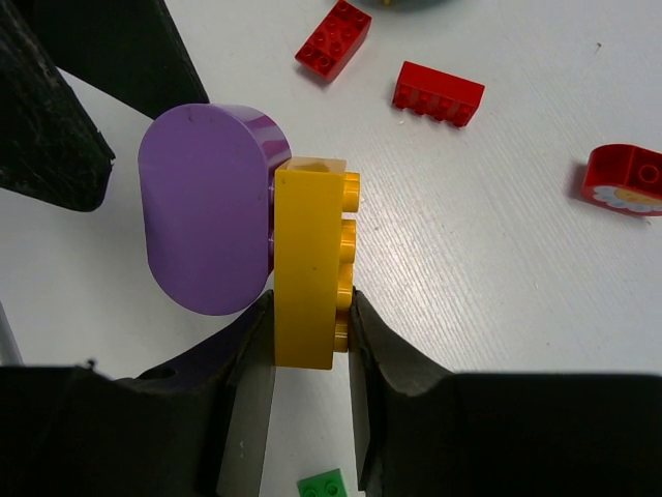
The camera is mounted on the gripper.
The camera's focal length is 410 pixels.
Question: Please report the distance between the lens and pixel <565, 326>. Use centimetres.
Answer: Pixel <565, 326> sits about 30.3 centimetres away.

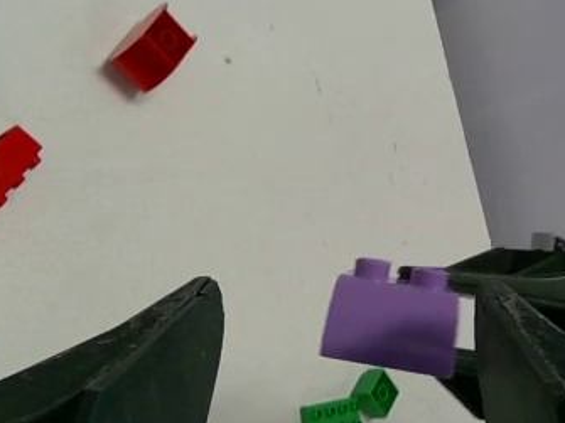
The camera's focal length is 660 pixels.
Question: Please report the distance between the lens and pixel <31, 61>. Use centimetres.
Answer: Pixel <31, 61> sits about 44.8 centimetres away.

